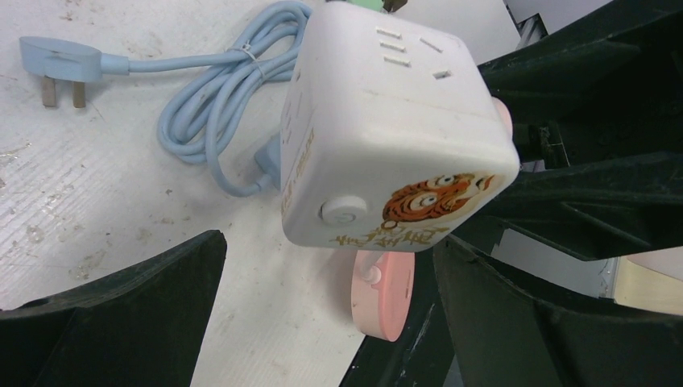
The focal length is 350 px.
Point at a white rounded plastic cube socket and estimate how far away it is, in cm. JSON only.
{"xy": [399, 153], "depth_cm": 7.9}
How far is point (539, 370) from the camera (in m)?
0.069
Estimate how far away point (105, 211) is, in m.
0.220
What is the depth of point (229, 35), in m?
0.280
